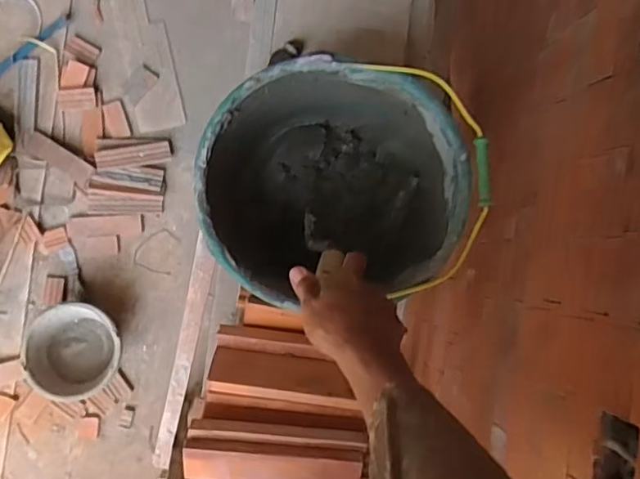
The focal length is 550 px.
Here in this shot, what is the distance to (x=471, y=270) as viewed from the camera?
1.24m

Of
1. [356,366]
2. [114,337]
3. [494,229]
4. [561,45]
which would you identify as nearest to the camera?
[356,366]

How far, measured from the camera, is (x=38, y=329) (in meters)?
1.58

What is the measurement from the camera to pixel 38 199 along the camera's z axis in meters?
1.73

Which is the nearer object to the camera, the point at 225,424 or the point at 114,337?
the point at 225,424

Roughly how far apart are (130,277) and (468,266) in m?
1.08

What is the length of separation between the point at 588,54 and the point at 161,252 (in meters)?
1.35

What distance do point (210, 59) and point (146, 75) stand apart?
21.0 centimetres

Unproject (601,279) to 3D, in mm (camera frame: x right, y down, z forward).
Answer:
(383, 55, 755)

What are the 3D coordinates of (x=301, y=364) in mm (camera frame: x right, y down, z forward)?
(-26, 175, 770)

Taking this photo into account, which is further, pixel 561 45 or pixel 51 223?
pixel 51 223

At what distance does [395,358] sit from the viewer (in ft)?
1.45

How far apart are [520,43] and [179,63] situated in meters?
1.08

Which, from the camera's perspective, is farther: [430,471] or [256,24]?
[256,24]

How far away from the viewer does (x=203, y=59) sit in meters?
1.76

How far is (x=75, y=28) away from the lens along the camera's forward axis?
1.74 meters

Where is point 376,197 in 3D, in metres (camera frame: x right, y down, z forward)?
(0.077, -0.057, 0.748)

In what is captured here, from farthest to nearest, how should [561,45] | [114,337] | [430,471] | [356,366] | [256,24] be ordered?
[114,337] > [561,45] > [256,24] > [356,366] > [430,471]

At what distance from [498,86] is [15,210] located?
1.45 metres

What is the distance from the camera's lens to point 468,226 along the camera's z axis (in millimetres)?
620

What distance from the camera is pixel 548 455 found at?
84.4 cm

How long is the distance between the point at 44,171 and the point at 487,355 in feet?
4.63

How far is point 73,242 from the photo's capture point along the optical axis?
174.2cm
